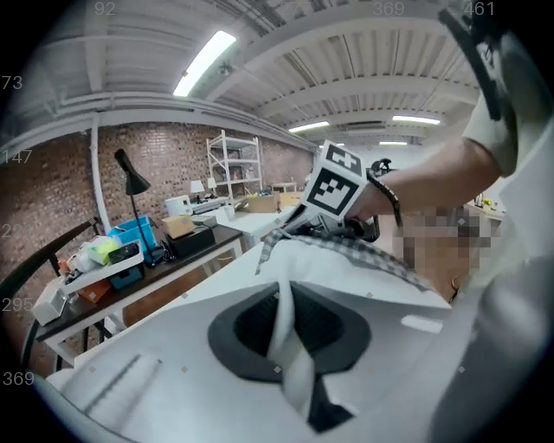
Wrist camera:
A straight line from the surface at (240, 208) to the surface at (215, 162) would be two hundred eight centimetres long.
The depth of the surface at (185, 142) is two hundred four centimetres.
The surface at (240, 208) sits one hundred twenty centimetres from the camera.
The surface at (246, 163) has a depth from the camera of three hundred one centimetres.
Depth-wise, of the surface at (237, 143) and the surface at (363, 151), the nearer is the surface at (237, 143).
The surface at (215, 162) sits two hundred fifty-eight centimetres from the camera.
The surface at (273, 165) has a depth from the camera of four hundred thirty-eight centimetres.
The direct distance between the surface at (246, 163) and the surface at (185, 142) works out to one hundred forty-three centimetres.
